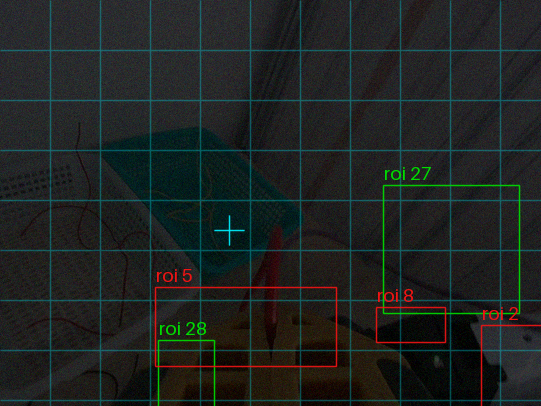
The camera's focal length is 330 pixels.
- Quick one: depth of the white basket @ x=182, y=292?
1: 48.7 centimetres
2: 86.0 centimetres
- 1
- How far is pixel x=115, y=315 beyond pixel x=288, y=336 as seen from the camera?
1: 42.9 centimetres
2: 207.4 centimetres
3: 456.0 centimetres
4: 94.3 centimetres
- 1
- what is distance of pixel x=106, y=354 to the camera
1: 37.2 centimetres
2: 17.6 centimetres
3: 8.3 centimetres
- 1
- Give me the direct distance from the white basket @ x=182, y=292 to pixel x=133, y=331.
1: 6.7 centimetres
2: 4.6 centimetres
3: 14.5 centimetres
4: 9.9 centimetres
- 4
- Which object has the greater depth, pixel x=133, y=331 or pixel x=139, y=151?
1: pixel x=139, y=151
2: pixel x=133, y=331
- 1
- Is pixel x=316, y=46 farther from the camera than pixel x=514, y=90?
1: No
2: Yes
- 2
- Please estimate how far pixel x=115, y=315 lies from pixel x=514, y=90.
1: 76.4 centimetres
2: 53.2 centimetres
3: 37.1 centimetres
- 1
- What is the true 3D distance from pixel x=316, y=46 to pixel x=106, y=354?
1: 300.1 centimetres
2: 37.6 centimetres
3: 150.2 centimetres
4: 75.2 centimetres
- 4
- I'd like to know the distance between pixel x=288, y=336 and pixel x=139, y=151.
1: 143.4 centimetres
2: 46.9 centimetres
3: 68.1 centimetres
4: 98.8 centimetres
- 3
